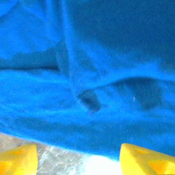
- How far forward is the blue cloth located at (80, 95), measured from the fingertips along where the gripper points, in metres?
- About 0.042 metres.
